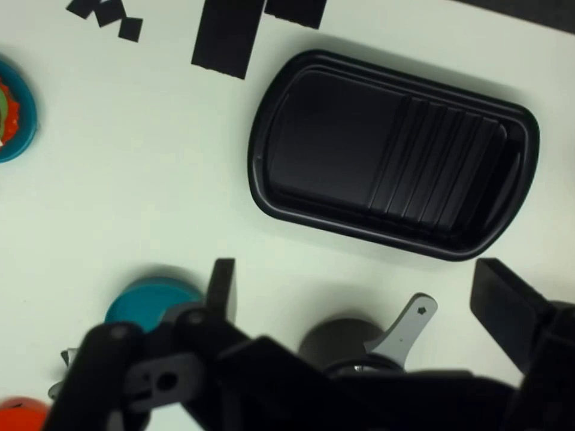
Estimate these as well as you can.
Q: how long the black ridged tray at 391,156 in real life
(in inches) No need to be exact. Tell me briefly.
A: 10 inches or so.
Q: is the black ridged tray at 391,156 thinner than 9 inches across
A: yes
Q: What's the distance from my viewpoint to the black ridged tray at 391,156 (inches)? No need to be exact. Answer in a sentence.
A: It's about 16 inches away.
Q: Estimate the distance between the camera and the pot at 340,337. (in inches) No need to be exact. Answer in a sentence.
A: Its depth is about 17 inches.
